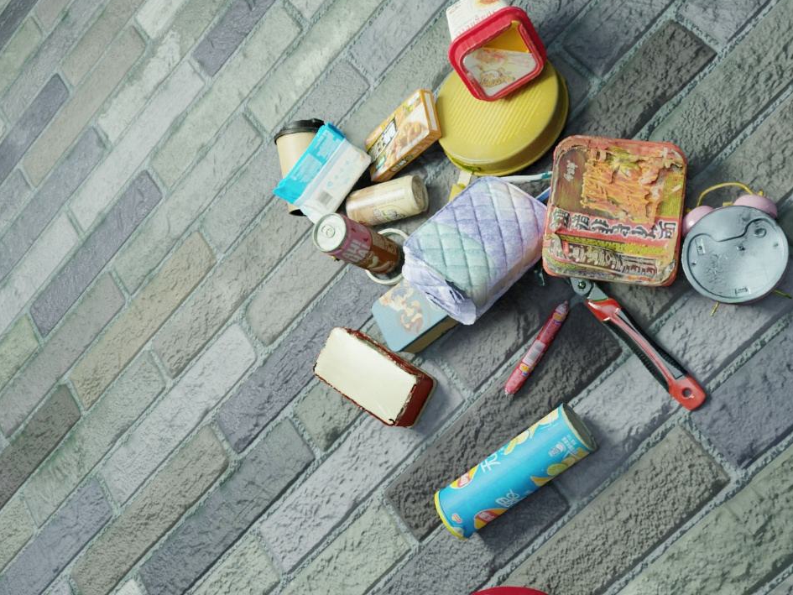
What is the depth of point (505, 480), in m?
0.944
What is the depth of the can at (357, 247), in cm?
109.3
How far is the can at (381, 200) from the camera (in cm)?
115.8
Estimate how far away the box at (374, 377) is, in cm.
110.2
